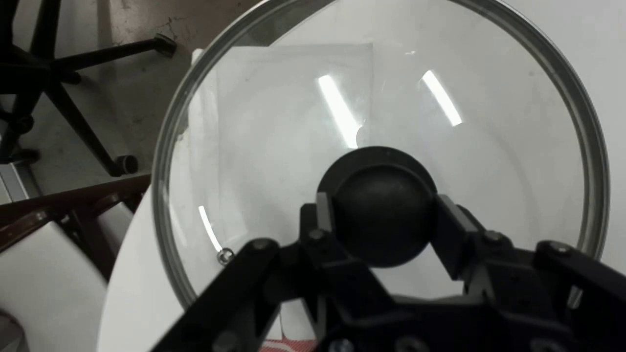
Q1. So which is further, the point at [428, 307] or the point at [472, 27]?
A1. point at [472, 27]

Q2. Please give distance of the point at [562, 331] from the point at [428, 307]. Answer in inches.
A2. 1.2

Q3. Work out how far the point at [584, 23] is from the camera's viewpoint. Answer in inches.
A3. 10.1

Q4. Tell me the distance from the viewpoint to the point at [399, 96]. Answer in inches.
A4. 11.2

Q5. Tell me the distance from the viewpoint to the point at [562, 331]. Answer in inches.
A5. 3.1

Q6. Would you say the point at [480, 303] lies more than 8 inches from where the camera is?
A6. No.

